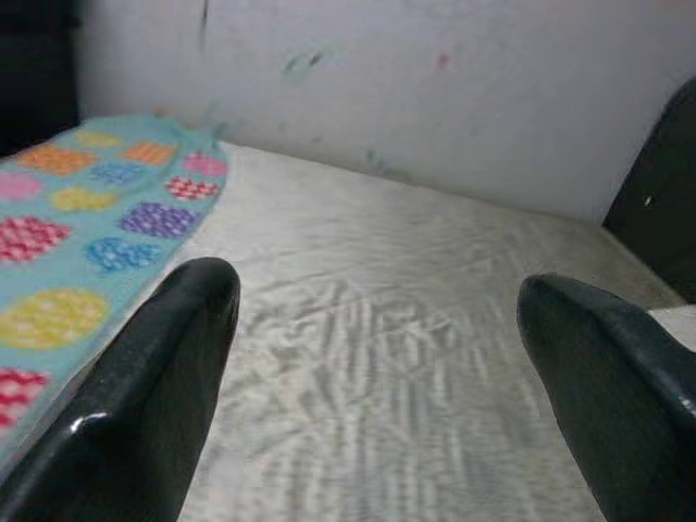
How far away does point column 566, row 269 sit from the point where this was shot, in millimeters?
Roughly 1126 millimeters from the viewpoint.

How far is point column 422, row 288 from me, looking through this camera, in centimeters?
Close to 88.9 centimeters.

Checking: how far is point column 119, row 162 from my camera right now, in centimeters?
It's roughly 107.3 centimeters from the lens.

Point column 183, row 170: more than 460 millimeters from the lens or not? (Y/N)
Y.

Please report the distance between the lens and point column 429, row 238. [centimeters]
It's about 110.3 centimeters away.

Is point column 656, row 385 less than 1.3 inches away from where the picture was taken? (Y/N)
N.

